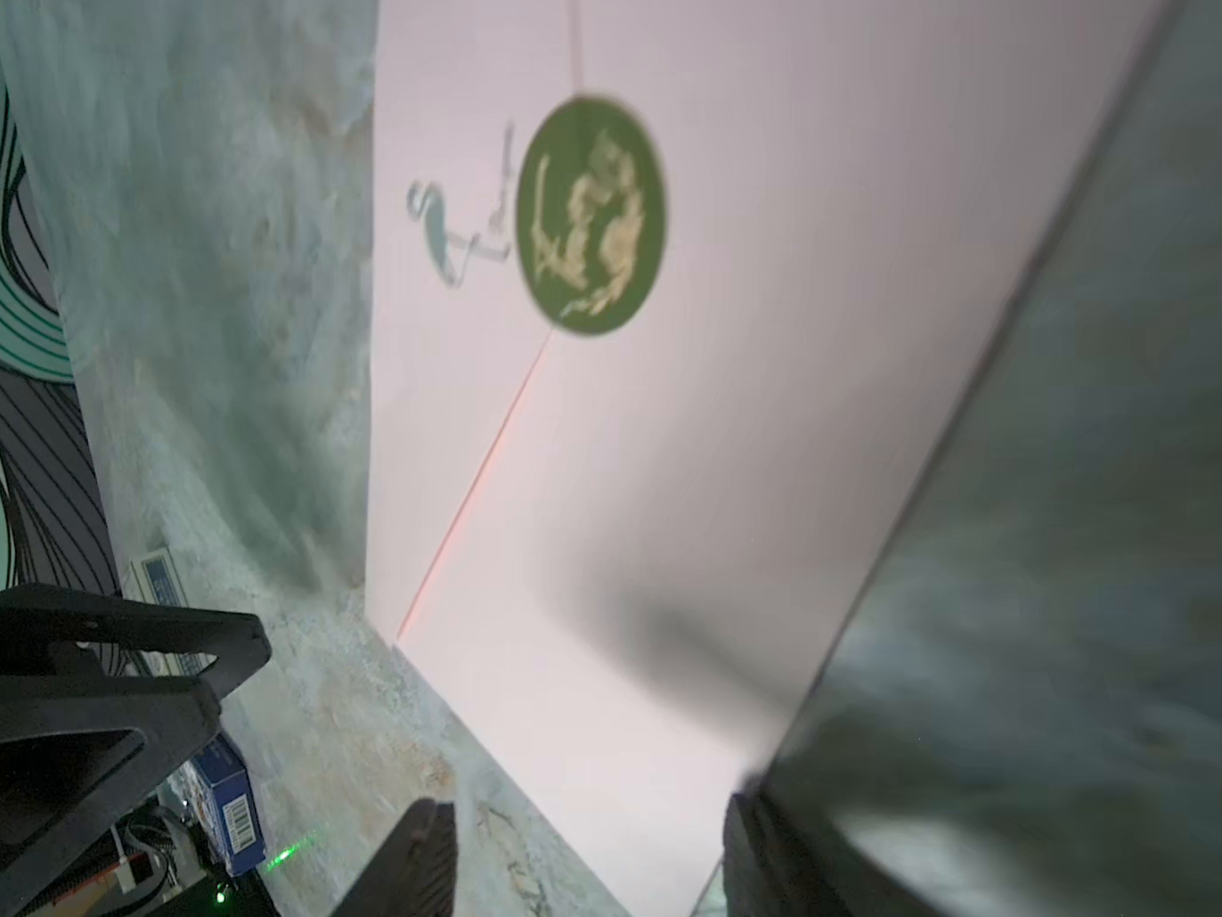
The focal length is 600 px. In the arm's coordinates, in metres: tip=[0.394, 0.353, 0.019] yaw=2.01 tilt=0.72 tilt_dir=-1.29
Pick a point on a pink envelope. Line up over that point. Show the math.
Pink envelope: pixel (642, 490)
Going straight down, the gripper lands at: (648, 759)
Gap right in the picture ≈ -0.003 m
Gap up in the picture ≈ 0.048 m
Picture right, in the arm's axes = (cos(yaw), sin(yaw)) = (cos(2.01), sin(2.01)) = (-0.425, 0.905)
Picture up, in the arm's axes = (-sin(yaw), cos(yaw)) = (-0.905, -0.425)
Move = gap right × picture right + gap up × picture up = -0.003 × (-0.425, 0.905) + 0.048 × (-0.905, -0.425) = (-0.042, -0.023) m
Target = tip + move = (0.394, 0.353) + (-0.042, -0.023) = (0.352, 0.330) m
Distance to move = √((-0.042)² + (-0.023)²) = 0.048 m
Lined up to begin with (within 0.02 m)? 0.048 ≥ 0.02, so no
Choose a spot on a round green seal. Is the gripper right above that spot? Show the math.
Round green seal: pixel (589, 200)
Going straight down, the gripper lands at: (648, 759)
Gap right in the picture ≈ -0.016 m
Gap up in the picture ≈ 0.087 m
Picture right, in the arm's axes = (cos(yaw), sin(yaw)) = (cos(2.01), sin(2.01)) = (-0.425, 0.905)
Picture up, in the arm's axes = (-sin(yaw), cos(yaw)) = (-0.905, -0.425)
Move = gap right × picture right + gap up × picture up = -0.016 × (-0.425, 0.905) + 0.087 × (-0.905, -0.425) = (-0.072, -0.051) m
Target = tip + move = (0.394, 0.353) + (-0.072, -0.051) = (0.322, 0.302) m
Distance to move = √((-0.072)² + (-0.051)²) = 0.088 m
Lined up (within 0.02 m)? 0.088 ≥ 0.02, so no
